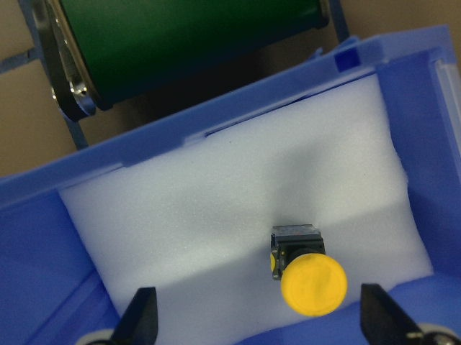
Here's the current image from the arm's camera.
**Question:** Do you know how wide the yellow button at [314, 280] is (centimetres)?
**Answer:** 3.8cm

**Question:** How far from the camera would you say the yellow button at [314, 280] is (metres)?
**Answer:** 0.193m

